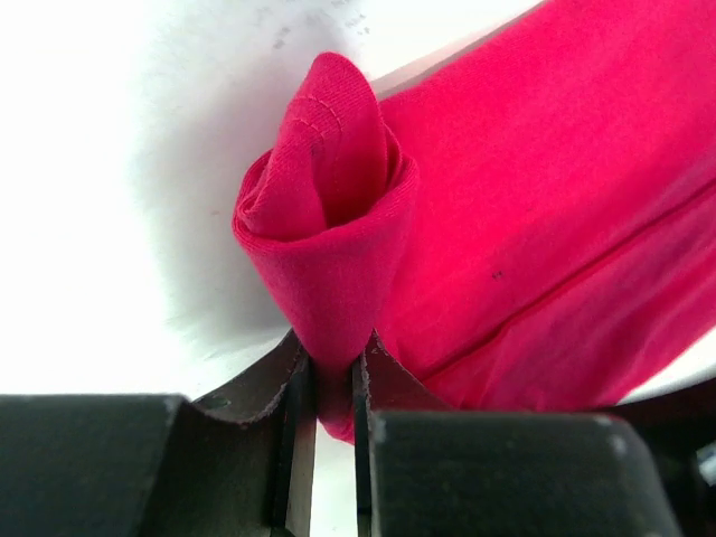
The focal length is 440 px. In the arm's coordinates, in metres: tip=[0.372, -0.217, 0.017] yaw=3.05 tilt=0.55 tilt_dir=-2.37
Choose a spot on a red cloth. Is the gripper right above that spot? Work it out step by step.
Red cloth: at (510, 217)
Spot straight below the gripper: (336, 319)
Gap right in the image ~ 0.067 m
Gap up in the image ~ 0.029 m
Image right, in the arm's axes = (cos(yaw), sin(yaw)) = (cos(3.05), sin(3.05)) = (-0.996, 0.091)
Image up, in the arm's axes = (-sin(yaw), cos(yaw)) = (-0.091, -0.996)
Move = gap right * image right + gap up * image up = 0.067 * (-0.996, 0.091) + 0.029 * (-0.091, -0.996) = (-0.069, -0.023) m
Target = tip + move = (0.372, -0.217) + (-0.069, -0.023) = (0.303, -0.240) m
Distance to move = sqrt((-0.069)**2 + (-0.023)**2) = 0.073 m
Lined up (within 0.02 m)? 0.073 >= 0.02, so no
